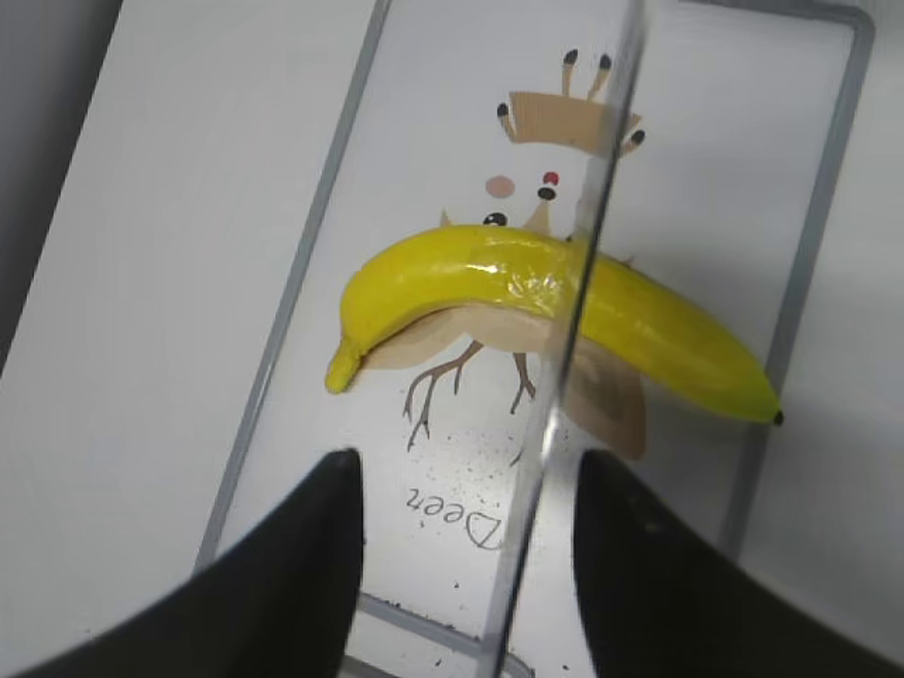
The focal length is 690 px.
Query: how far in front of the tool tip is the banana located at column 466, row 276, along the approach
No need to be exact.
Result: 16 cm
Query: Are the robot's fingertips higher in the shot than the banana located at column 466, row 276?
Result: nope
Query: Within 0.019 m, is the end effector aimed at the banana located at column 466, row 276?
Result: yep
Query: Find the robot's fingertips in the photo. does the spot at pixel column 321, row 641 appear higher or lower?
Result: lower
